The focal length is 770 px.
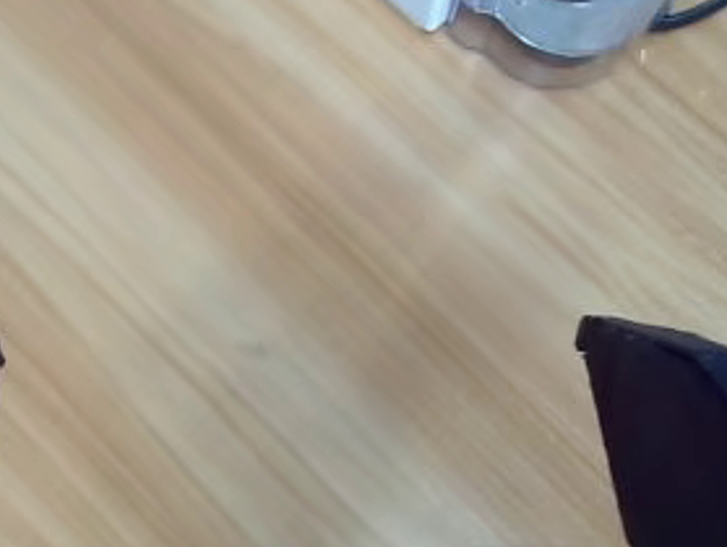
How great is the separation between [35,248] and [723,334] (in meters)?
0.288

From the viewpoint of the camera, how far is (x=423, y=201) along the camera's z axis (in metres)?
0.340

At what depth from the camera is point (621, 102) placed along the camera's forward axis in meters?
0.357

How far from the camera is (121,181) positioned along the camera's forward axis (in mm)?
336

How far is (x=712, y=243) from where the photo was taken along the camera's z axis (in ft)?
1.117

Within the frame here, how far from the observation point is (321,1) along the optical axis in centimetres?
36.6

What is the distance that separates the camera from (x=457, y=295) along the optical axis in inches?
12.93

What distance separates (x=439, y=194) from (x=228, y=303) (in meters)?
0.101

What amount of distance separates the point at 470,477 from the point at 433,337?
59 millimetres

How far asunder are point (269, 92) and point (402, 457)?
169 mm

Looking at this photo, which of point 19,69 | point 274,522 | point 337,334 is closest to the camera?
point 274,522

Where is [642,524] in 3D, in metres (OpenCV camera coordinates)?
(0.038, 0.034, 0.106)

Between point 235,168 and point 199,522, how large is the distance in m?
0.152

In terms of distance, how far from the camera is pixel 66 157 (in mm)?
338

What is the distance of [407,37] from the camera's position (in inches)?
14.27

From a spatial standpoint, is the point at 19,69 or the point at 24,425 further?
the point at 19,69

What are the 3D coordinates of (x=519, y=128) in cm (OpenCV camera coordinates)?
(6.6, -6.1, 35.2)

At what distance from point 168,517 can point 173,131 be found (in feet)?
0.548

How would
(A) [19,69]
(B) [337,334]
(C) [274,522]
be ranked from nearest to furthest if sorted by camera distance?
(C) [274,522] < (B) [337,334] < (A) [19,69]

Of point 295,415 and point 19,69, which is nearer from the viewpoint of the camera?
point 295,415

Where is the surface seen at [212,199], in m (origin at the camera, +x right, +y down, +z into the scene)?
(-0.065, -0.032, 0.336)

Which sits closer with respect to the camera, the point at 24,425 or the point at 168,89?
the point at 24,425

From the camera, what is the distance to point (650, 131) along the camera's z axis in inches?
13.93
